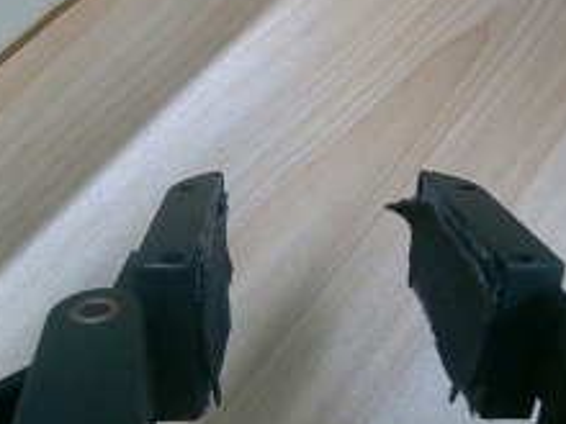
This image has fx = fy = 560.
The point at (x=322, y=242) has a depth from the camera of 145 mm.
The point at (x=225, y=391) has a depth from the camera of 129 mm.
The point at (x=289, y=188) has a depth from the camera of 149 mm.
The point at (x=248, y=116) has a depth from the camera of 156 mm.
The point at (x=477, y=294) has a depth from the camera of 79 mm.
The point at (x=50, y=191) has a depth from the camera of 141 mm.
